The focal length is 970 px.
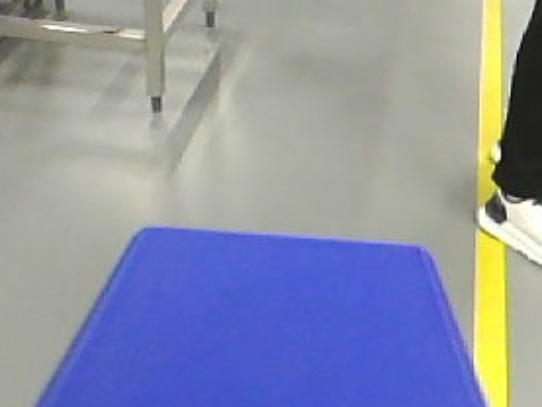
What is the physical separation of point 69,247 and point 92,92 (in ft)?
2.234

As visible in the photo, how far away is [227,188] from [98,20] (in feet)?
3.290

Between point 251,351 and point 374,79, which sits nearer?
point 251,351

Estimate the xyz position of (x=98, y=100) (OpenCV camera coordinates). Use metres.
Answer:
(-0.430, -0.257, 2.437)

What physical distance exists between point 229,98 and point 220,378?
2393 millimetres

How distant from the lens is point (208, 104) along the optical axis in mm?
2436

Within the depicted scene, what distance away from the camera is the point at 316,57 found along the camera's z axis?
269.8cm

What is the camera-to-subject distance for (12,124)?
7.593 ft

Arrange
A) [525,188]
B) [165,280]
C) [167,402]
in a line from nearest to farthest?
[167,402] < [165,280] < [525,188]

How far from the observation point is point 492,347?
167.8 cm

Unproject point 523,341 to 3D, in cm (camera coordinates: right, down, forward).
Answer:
(44.5, 24.4, 169.7)

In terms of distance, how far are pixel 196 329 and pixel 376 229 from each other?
1896 mm

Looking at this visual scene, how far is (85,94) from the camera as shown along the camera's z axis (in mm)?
2466

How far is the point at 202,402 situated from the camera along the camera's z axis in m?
0.094

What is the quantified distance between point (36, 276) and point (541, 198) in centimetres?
98.7

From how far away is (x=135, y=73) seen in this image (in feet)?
8.448

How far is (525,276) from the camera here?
6.102ft

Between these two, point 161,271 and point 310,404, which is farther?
point 161,271

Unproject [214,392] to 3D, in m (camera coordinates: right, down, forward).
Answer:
(-0.006, 0.019, 0.095)

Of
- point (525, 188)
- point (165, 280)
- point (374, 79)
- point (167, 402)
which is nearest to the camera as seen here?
point (167, 402)

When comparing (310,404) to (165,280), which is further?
(165,280)

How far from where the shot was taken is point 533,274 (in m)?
1.867

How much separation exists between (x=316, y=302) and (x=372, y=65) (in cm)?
260.3
